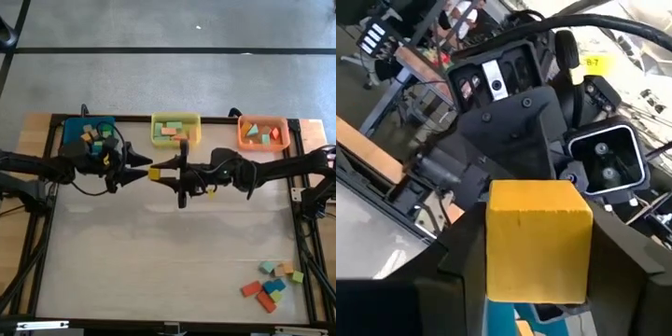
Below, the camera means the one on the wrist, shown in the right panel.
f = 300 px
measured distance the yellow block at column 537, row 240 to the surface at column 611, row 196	13 centimeters
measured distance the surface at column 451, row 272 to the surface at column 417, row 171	43 centimeters
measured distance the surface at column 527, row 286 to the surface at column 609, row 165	14 centimeters
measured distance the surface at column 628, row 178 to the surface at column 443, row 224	39 centimeters
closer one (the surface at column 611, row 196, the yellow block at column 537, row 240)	the yellow block at column 537, row 240
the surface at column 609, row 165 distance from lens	20 centimeters
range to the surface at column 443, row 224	53 centimeters
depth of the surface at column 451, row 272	6 centimeters
